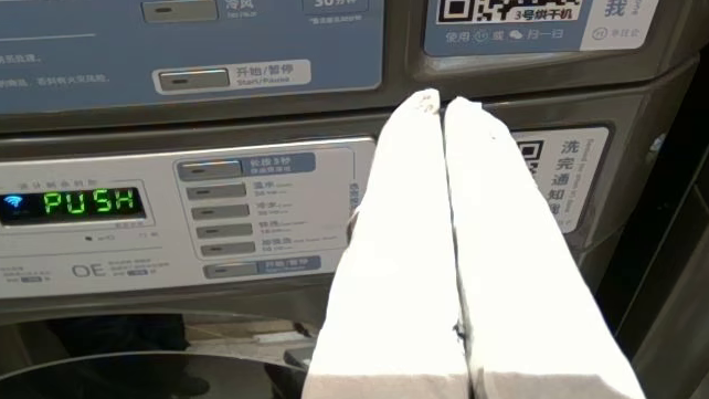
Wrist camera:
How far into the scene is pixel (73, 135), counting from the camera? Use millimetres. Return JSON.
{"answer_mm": 320}
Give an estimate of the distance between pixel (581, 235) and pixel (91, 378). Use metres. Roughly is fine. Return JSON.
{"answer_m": 0.35}
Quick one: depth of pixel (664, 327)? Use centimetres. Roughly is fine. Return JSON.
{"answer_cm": 55}
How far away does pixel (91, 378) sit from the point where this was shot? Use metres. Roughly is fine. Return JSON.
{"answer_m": 0.52}
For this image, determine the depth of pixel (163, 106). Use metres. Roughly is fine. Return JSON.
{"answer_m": 0.31}
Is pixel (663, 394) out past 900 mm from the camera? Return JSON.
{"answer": false}
